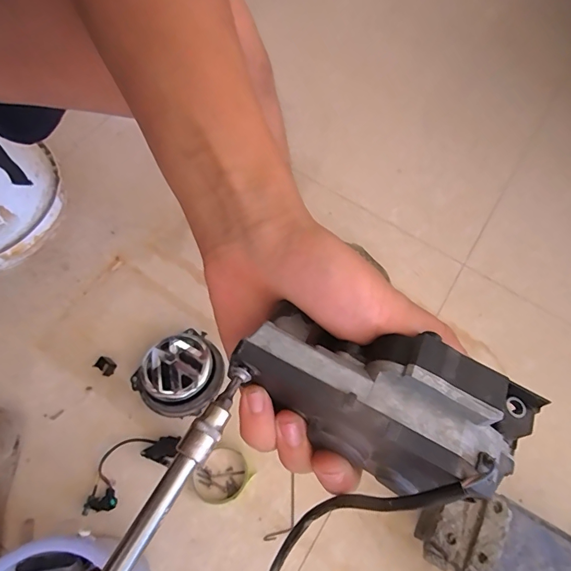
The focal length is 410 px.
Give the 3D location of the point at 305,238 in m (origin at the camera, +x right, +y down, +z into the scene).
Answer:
(0.009, -0.020, 0.179)

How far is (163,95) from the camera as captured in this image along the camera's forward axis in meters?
0.210

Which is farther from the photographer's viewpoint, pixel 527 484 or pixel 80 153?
pixel 80 153

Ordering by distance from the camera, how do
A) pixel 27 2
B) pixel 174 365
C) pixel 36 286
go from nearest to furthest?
pixel 27 2, pixel 174 365, pixel 36 286

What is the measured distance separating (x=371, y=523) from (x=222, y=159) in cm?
61.8

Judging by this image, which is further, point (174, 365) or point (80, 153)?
point (80, 153)

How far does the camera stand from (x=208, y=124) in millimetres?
200

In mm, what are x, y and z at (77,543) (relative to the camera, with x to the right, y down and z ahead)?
(-229, 284, 456)

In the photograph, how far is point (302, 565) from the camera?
605 mm

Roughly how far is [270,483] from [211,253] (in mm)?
541

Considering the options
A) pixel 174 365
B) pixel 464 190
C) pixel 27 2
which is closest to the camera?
pixel 27 2

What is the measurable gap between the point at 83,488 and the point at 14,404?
0.587ft

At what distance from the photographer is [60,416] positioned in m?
0.667

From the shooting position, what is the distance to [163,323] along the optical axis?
0.734 meters

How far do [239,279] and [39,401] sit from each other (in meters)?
0.642

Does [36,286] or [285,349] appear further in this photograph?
[36,286]

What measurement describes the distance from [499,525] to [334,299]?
53.2 centimetres

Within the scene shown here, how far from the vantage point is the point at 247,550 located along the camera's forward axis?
60.3 cm

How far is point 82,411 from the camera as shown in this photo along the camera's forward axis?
26.44 inches

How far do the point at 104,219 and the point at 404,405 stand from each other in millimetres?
784

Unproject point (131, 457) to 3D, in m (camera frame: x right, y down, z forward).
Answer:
(-0.239, 0.267, 0.644)

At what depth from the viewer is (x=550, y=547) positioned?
54.7cm

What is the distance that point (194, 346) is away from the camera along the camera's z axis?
65.7cm
